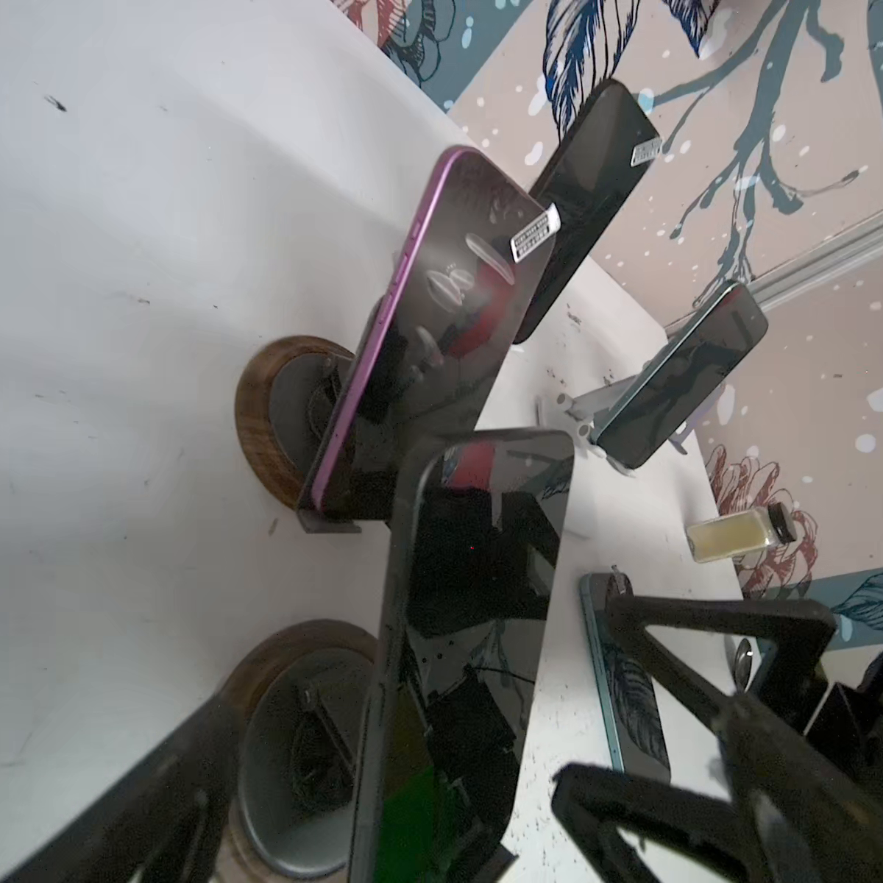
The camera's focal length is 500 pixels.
> Which of the black phone @ (727,326) or the purple phone @ (443,326) would a ball rolled straight from the camera at constant speed take longer to hit, if aimed at each in turn?
the black phone
> Keeping the black phone @ (727,326) visible while masking the purple phone @ (443,326), from which side of the image should a card slide in: left or right?
left
> Were the two exactly the same model, which would appear tinier in this gripper's view, the black phone @ (727,326) or the purple phone @ (443,326)?
the black phone
> If I flick the black phone @ (727,326) sideways toward whichever left-or-right border of the image is closest, does it go left or right?
right
